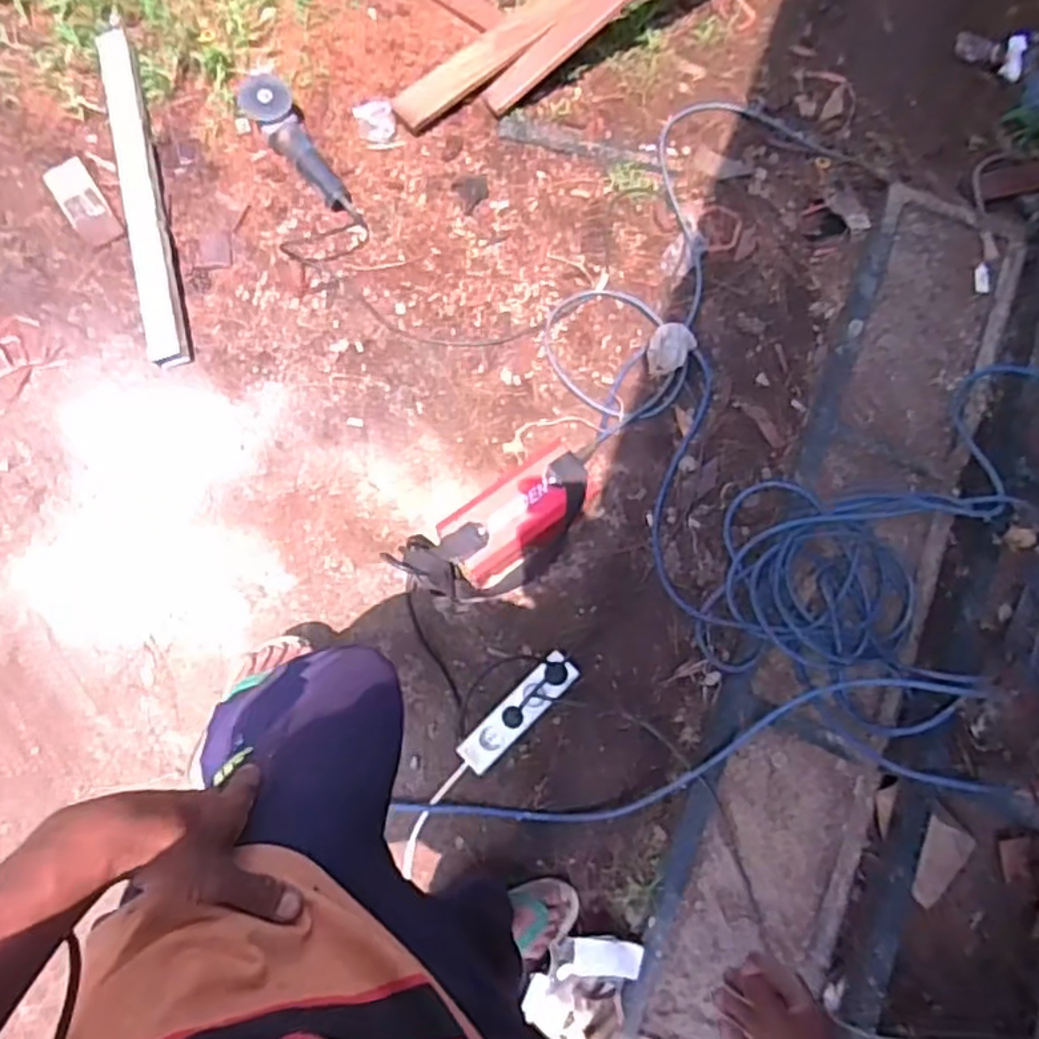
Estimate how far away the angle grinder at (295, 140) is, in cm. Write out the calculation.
Edges: (237, 88), (355, 211)
True size ≈ 32.7 cm
Size in pixels = sqrt((355 - 237)^2 + (211 - 88)^2) = 170 px
Focal length ≈ 770 px
Depth = focal length * true size / size in pixels = 770 * 32.7 / 170 = 148.1 cm
